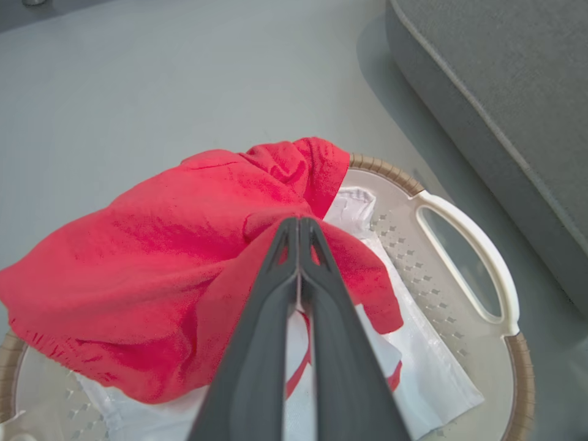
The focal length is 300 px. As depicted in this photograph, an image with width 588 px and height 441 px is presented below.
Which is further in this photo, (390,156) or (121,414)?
(390,156)

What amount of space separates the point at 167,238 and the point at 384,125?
366 mm

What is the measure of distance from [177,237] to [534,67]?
31.6 cm

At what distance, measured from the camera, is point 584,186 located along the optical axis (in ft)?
0.83

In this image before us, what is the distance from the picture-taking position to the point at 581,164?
24.8 cm

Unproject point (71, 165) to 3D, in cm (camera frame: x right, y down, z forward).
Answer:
(-25.4, -6.4, 32.9)

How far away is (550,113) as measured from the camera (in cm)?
25.0

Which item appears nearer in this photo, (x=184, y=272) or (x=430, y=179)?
(x=184, y=272)

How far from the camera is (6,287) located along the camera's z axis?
0.481ft

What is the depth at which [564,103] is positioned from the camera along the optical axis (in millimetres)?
238

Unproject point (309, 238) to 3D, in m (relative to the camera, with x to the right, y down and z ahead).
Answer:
(0.005, 0.005, 0.092)

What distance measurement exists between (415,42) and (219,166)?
11.51 inches

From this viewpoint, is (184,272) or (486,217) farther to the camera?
(486,217)

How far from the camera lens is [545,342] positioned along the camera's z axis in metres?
0.38

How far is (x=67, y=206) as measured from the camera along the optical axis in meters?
0.32

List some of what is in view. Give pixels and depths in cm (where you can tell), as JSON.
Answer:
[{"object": "laundry basket", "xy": [468, 244]}, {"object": "white liner", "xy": [437, 380], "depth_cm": 23.8}, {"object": "red jersey", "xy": [144, 263], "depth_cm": 15.4}, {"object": "couch cushion", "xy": [559, 122], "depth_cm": 24.8}]

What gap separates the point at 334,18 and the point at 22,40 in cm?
45.0

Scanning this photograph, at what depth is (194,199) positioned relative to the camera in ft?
0.53
